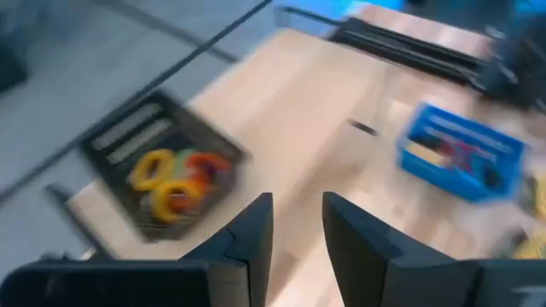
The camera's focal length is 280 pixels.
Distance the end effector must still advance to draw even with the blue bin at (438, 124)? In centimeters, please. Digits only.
35.5
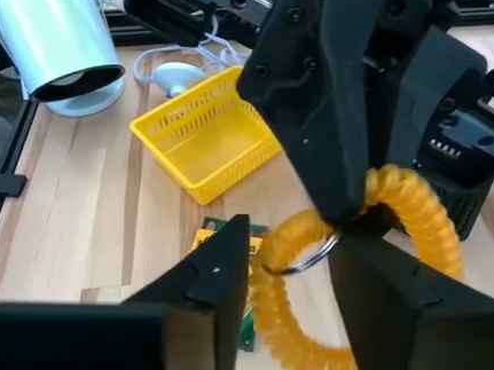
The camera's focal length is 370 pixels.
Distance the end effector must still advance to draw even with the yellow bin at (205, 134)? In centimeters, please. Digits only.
33.7
